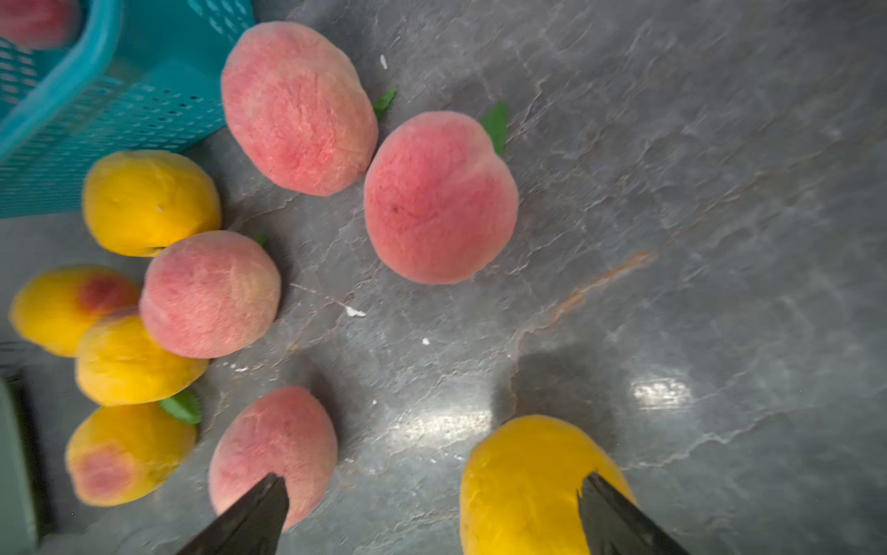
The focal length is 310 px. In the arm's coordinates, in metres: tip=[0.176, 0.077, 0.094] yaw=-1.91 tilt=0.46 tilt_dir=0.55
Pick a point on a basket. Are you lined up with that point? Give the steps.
Basket: at (127, 91)
Spot straight below the gripper: (501, 342)
Gap right in the image ≈ -0.191 m
Gap up in the image ≈ 0.127 m
Image right, in the arm's axes = (cos(yaw), sin(yaw)) = (cos(-1.91), sin(-1.91)) = (-0.333, -0.943)
Image up, in the arm's axes = (-sin(yaw), cos(yaw)) = (0.943, -0.333)
Move = gap right × image right + gap up × image up = -0.191 × (-0.333, -0.943) + 0.127 × (0.943, -0.333) = (0.183, 0.138) m
New position = tip + move = (0.176, 0.077) + (0.183, 0.138) = (0.359, 0.215) m
Distance to move = √(0.183² + 0.138²) = 0.229 m
Lined up (within 0.02 m)? 0.229 ≥ 0.02, so no
